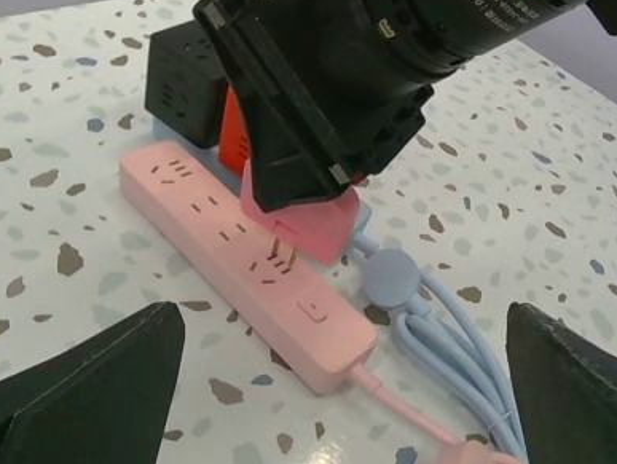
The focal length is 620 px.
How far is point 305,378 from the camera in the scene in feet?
1.15

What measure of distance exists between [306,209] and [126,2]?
37.6 cm

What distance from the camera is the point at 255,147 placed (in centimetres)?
30.1

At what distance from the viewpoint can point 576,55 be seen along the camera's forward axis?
75.0 centimetres

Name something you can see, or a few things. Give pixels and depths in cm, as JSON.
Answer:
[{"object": "plug", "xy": [319, 225], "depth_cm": 33.0}, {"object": "strip", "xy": [255, 273], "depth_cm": 36.6}]

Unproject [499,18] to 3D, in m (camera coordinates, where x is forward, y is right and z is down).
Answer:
(0.195, 0.062, -0.070)

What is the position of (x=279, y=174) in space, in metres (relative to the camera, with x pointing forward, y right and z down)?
(0.304, -0.013, -0.028)

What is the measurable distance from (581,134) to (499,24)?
0.50 metres

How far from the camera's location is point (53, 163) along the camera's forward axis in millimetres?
432

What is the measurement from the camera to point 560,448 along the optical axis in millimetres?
104

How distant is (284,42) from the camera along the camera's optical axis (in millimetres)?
239

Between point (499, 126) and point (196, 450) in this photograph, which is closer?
point (196, 450)

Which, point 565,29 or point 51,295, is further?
point 565,29

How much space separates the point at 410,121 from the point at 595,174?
383mm

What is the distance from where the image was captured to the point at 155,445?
136 millimetres

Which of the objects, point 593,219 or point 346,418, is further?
point 593,219

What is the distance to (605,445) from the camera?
0.276 ft

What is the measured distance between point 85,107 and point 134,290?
0.17 metres
